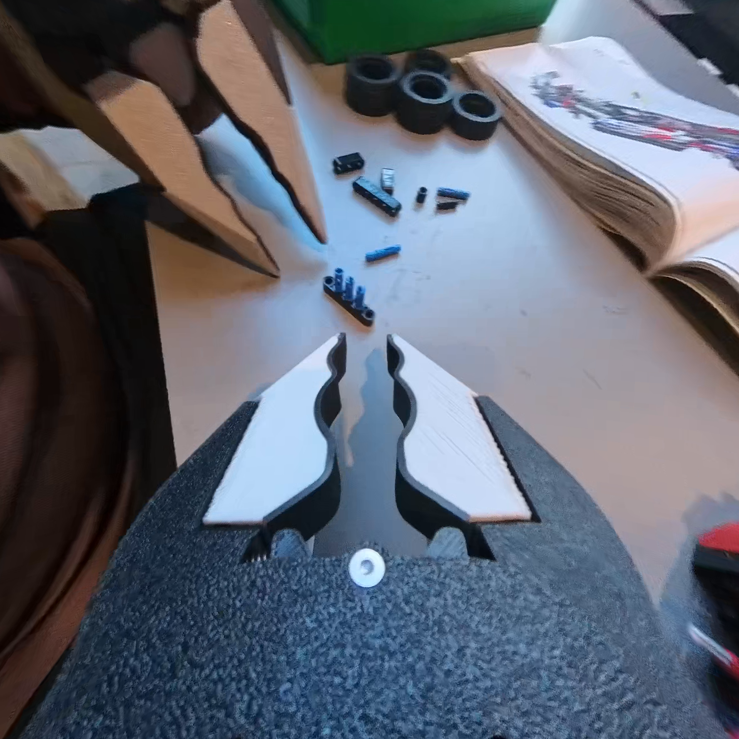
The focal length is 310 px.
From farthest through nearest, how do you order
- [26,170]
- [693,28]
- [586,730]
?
[26,170], [693,28], [586,730]

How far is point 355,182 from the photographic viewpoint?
8.51 inches

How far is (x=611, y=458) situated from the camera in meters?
0.17

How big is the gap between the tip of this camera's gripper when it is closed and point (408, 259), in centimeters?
8.3

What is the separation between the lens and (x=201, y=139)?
226 millimetres

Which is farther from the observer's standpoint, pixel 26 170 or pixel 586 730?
pixel 26 170

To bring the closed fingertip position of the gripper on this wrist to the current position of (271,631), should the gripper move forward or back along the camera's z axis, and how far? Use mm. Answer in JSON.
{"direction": "back", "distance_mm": 108}

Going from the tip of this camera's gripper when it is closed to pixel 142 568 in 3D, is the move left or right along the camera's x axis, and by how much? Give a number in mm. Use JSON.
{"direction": "left", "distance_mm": 40}

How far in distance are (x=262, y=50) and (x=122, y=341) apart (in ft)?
0.71

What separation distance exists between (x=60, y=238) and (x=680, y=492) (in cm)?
51.0

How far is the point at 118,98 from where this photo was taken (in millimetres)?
128

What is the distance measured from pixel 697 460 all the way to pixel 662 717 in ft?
0.66

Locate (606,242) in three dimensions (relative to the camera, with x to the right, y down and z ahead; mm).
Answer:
(175, -94, 229)

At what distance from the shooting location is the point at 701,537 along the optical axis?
15.6 centimetres

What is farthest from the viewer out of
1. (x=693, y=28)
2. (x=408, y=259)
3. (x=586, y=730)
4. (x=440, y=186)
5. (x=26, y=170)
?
(x=26, y=170)

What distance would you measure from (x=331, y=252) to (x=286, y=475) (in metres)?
0.16

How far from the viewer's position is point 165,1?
12.3cm

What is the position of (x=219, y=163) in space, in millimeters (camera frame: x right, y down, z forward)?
(-106, -146, 220)

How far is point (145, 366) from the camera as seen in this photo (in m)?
0.24

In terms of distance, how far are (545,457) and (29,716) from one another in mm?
307

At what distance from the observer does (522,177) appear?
0.25m

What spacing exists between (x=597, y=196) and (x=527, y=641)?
0.28 m

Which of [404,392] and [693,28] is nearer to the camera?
[404,392]

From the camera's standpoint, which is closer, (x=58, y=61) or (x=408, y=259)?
(x=58, y=61)

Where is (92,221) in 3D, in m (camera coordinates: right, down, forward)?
(-0.266, -0.142, 0.298)

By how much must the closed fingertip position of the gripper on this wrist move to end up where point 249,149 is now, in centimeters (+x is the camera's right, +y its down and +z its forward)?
(-8.7, -14.7, 7.5)

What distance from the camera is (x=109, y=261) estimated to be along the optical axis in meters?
0.28
